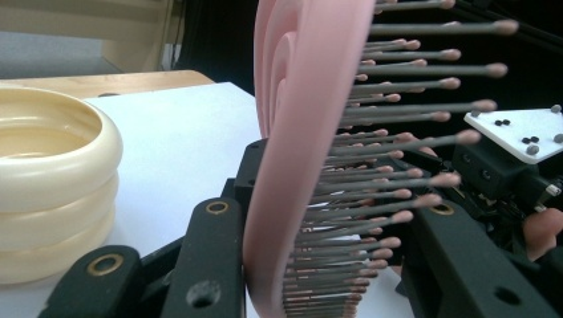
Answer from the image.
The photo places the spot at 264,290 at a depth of 68 mm.
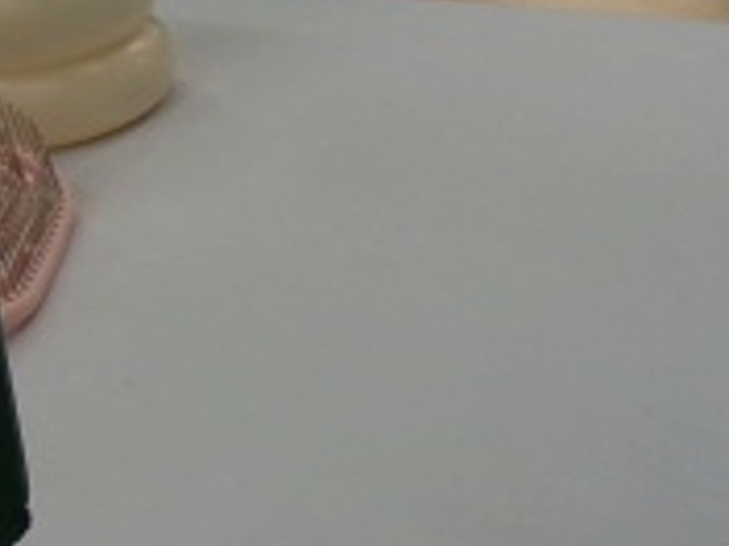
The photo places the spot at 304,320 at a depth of 249 mm.
